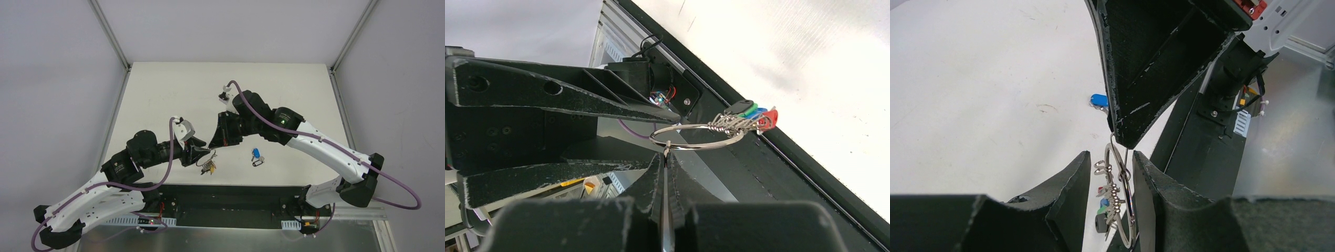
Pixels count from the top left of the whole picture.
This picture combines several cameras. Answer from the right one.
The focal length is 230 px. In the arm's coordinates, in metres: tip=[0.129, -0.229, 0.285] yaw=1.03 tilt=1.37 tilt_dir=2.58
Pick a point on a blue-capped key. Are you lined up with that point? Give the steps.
Blue-capped key: pixel (1099, 99)
Going straight down, the gripper lands at: (1113, 156)
Gap right in the picture ≈ -0.005 m
Gap up in the picture ≈ 0.222 m
Picture right, in the arm's axes = (cos(yaw), sin(yaw)) = (cos(1.03), sin(1.03)) = (0.515, 0.857)
Picture up, in the arm's axes = (-sin(yaw), cos(yaw)) = (-0.857, 0.515)
Move = gap right × picture right + gap up × picture up = -0.005 × (0.515, 0.857) + 0.222 × (-0.857, 0.515) = (-0.193, 0.110) m
Goal = tip + move = (0.129, -0.229) + (-0.193, 0.110) = (-0.064, -0.119) m
Distance to move = √((-0.193)² + 0.110²) = 0.222 m
Lined up (within 0.02 m)? 0.222 ≥ 0.02, so no
